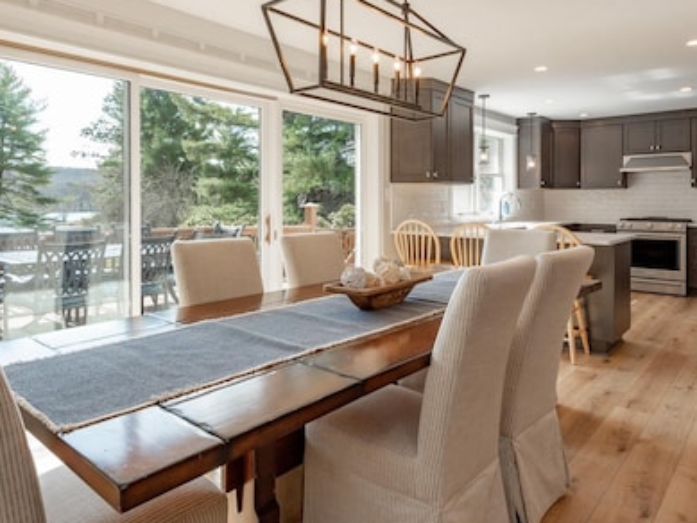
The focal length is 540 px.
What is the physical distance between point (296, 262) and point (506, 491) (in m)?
1.45

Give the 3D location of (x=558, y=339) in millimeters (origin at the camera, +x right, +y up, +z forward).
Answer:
(813, -296, 2245)

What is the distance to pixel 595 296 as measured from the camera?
4.43 m

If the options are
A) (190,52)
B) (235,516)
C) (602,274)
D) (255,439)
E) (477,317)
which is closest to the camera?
(255,439)

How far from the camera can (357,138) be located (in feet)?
16.4

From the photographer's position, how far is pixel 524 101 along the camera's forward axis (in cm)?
647

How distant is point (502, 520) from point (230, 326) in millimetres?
1100

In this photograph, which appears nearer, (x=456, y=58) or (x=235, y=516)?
(x=235, y=516)

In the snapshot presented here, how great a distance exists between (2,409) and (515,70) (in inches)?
194

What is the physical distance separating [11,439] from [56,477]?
541 mm

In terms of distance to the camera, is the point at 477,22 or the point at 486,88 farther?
the point at 486,88

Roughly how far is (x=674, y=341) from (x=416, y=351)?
159 inches

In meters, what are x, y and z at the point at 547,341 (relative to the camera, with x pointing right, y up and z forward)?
(0.74, -0.29, 2.15)

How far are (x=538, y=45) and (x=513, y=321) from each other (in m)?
3.15

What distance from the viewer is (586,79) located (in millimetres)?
5329

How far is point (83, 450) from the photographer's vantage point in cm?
106

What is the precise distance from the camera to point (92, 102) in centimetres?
305

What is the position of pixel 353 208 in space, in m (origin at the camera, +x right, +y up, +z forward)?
(0.04, 0.50, 5.02)

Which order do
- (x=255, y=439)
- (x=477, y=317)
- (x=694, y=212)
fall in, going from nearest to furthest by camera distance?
(x=255, y=439), (x=477, y=317), (x=694, y=212)

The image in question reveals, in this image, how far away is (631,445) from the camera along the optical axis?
9.49 ft

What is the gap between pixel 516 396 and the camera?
205cm

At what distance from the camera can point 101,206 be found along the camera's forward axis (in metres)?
3.14
